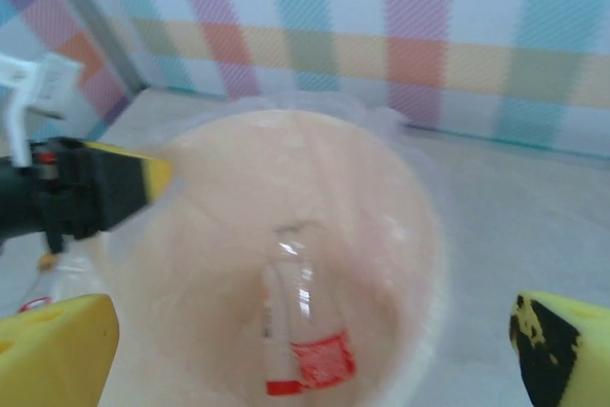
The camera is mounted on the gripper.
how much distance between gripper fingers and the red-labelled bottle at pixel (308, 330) Something like 345 mm.
